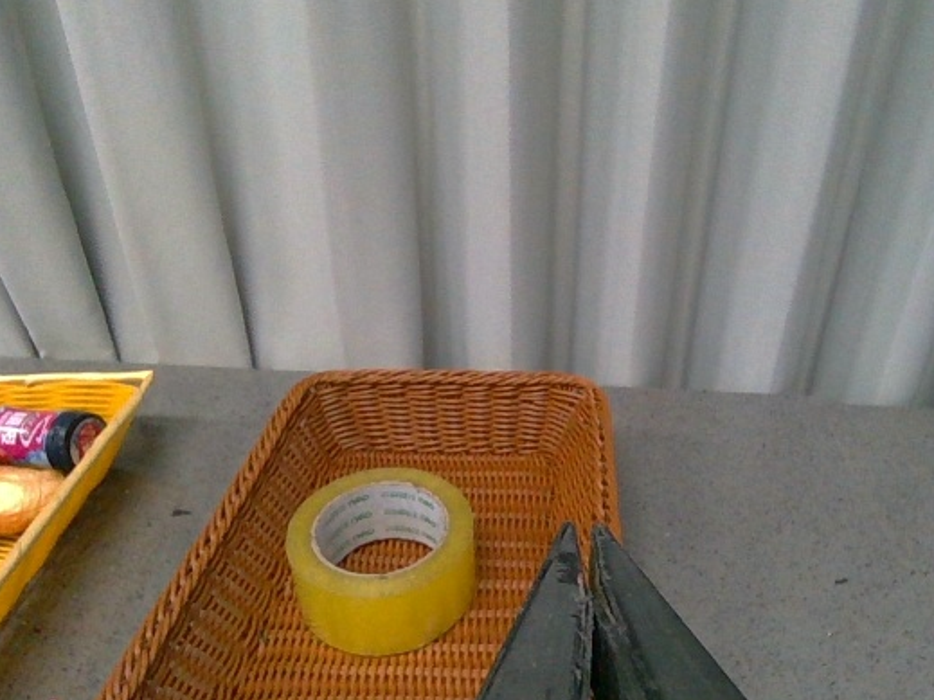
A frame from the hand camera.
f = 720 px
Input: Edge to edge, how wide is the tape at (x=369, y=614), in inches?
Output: That'd be about 4.1 inches.
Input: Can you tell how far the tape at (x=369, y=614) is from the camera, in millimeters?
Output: It's 389 millimeters away.
